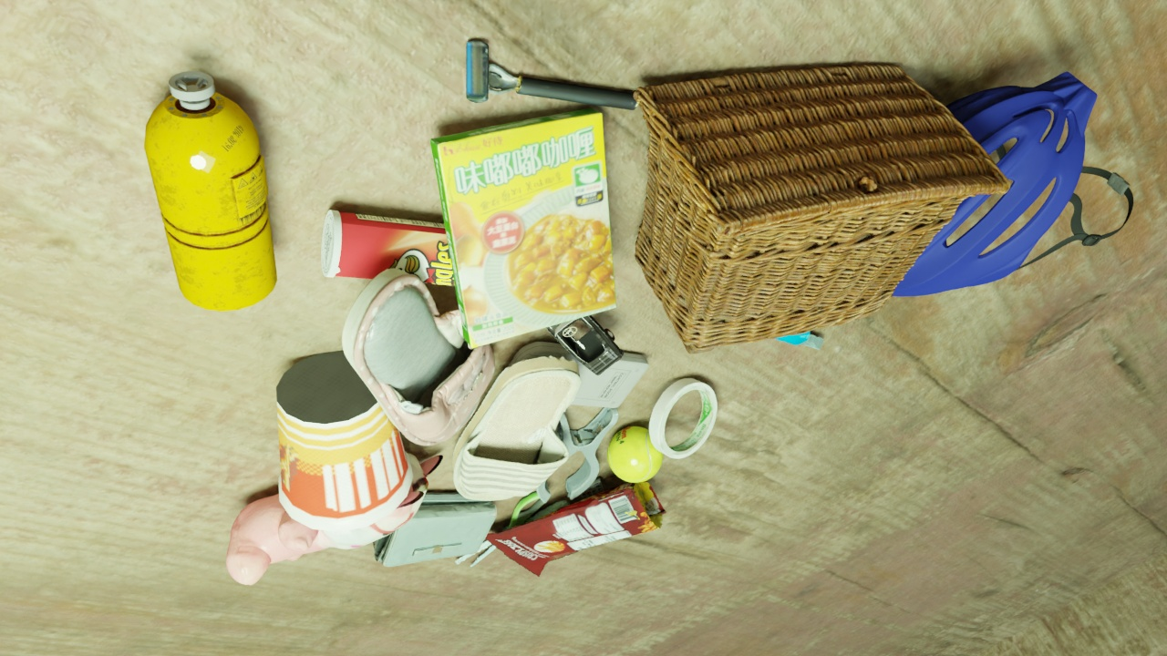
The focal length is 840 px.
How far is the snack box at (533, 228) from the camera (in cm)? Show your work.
Edge pixels: (515, 122), (550, 326)
Actual size ≈ 16.4 cm
Apparent size = sqrt((550 - 515)^2 + (326 - 122)^2) = 207 px
Depth = focal length * actual size / apparent size = 840 * 16.4 / 207 = 66.6 cm
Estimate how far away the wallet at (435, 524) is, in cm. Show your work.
Edge pixels: (374, 543), (492, 524)
Actual size ≈ 14.0 cm
Apparent size = sqrt((492 - 374)^2 + (543 - 524)^2) = 120 px
Depth = focal length * actual size / apparent size = 840 * 14.0 / 120 = 98.0 cm
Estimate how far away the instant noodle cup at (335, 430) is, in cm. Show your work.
Edge pixels: (341, 351), (341, 530)
Actual size ≈ 16.4 cm
Apparent size = 530 - 351 = 179 px
Depth = focal length * actual size / apparent size = 840 * 16.4 / 179 = 77.0 cm
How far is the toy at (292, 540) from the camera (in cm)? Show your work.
Edge pixels: (227, 551), (426, 482)
Actual size ≈ 21.6 cm
Apparent size = sqrt((426 - 227)^2 + (551 - 482)^2) = 211 px
Depth = focal length * actual size / apparent size = 840 * 21.6 / 211 = 86.0 cm
